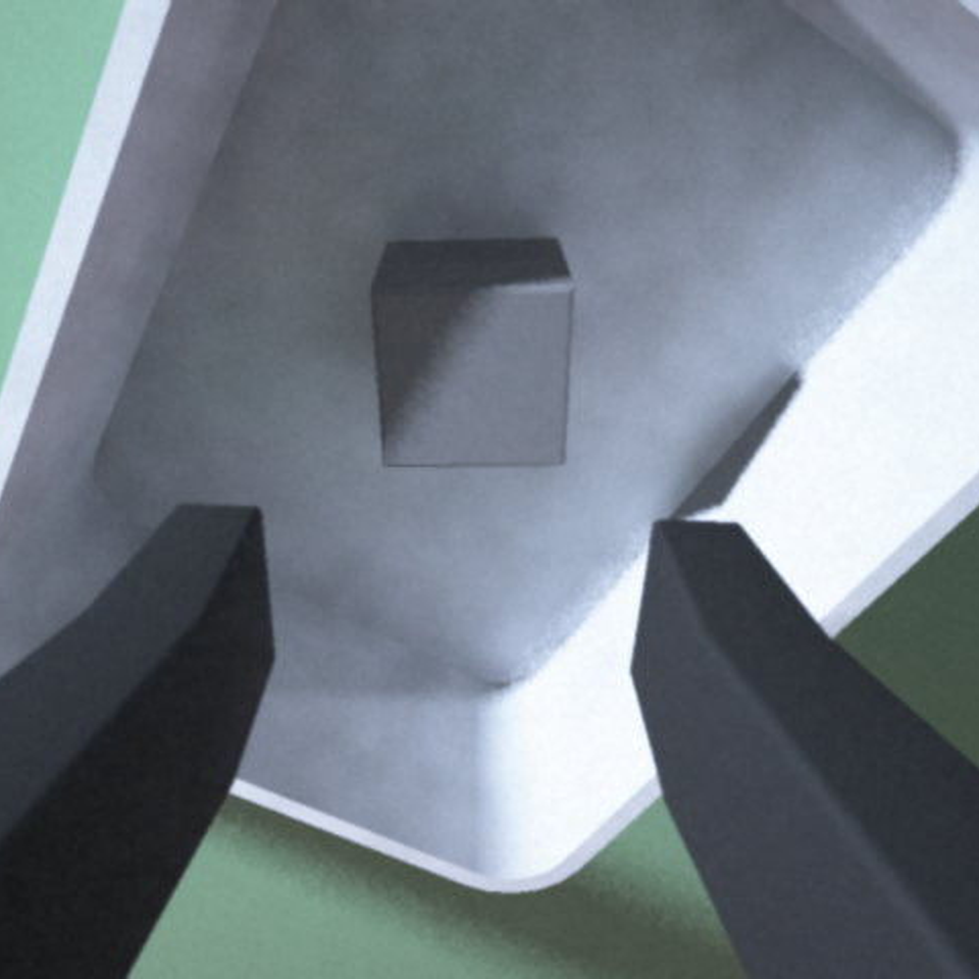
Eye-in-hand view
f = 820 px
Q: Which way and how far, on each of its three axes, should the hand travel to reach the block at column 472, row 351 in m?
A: right by 0.002; up by 0.003; forward by 0.082
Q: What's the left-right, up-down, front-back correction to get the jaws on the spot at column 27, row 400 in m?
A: left by 0.075; up by 0.003; forward by 0.052
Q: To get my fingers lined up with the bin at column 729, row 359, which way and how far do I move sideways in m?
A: right by 0.067
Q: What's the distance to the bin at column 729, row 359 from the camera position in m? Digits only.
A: 0.206
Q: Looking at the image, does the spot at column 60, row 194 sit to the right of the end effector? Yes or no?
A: No.
